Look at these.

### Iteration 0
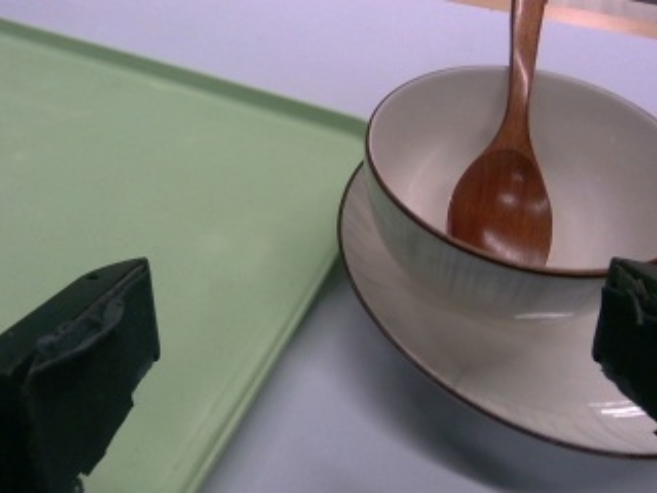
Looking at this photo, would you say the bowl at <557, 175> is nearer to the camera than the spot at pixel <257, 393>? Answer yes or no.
no

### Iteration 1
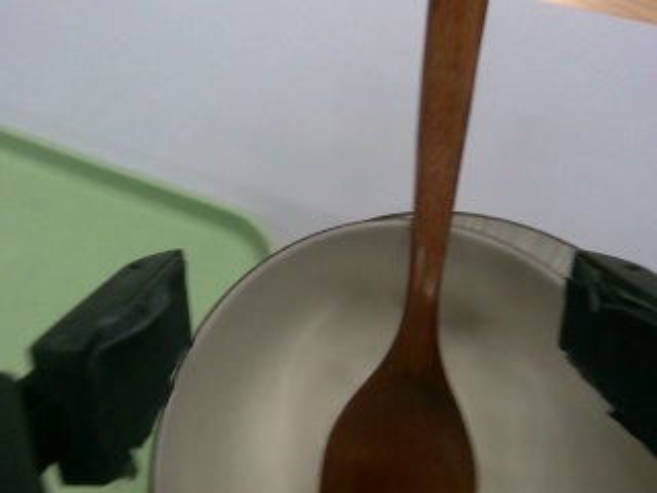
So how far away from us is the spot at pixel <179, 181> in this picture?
22.3 cm
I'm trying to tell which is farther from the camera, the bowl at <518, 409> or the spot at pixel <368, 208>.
the spot at pixel <368, 208>
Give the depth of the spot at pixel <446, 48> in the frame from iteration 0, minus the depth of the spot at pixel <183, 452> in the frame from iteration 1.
25.1 cm
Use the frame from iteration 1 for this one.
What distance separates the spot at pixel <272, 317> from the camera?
12.9 cm

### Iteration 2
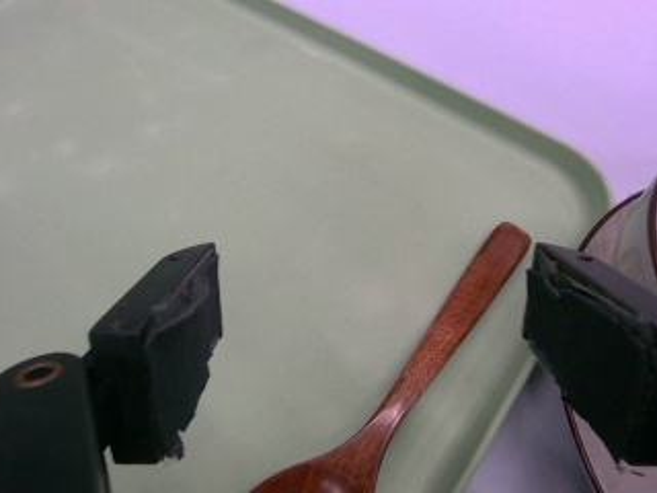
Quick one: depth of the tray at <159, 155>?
21.9 cm
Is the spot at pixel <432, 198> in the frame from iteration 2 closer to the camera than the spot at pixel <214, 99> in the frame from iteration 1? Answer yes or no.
yes

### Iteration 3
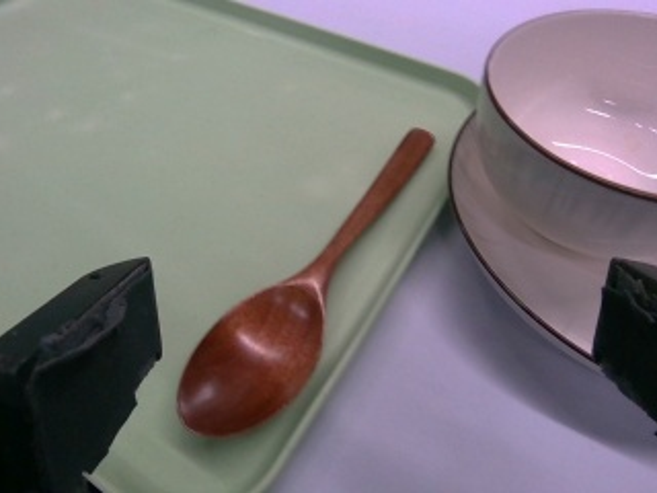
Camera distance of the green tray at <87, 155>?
24.6 cm
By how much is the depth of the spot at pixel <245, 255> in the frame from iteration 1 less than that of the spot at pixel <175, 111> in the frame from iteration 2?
3.7 cm
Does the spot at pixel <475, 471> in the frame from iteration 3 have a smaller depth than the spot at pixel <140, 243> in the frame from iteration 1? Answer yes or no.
yes
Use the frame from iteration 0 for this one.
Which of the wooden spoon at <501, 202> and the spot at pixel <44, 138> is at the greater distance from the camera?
the spot at pixel <44, 138>
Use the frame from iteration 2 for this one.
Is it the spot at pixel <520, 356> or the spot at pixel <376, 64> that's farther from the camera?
the spot at pixel <376, 64>
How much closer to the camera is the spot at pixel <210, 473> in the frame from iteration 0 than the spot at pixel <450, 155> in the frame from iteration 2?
6.1 cm
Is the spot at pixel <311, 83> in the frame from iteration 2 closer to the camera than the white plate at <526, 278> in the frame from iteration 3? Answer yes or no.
no
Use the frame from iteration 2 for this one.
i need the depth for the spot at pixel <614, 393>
7.1 cm
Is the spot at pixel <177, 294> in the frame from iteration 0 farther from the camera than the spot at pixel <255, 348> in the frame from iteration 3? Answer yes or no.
yes
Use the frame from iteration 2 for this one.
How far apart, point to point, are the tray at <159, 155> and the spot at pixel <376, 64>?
12.5 cm
